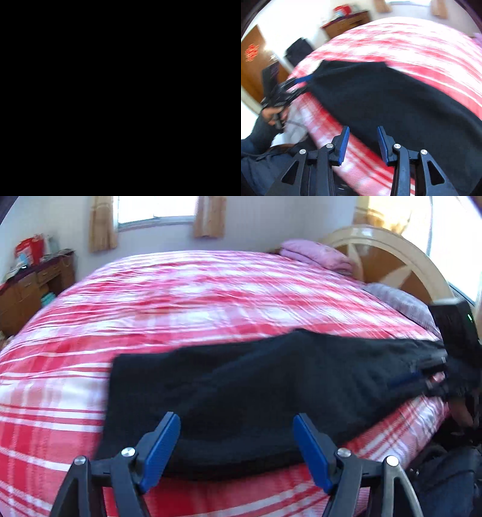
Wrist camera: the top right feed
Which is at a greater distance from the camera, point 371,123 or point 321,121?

point 321,121

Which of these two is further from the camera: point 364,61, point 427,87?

point 364,61

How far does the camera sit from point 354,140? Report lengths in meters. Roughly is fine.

0.16

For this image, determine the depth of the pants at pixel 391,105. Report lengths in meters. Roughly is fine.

0.16

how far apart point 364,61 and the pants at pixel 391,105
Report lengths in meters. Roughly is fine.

0.19

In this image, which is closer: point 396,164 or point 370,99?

point 396,164

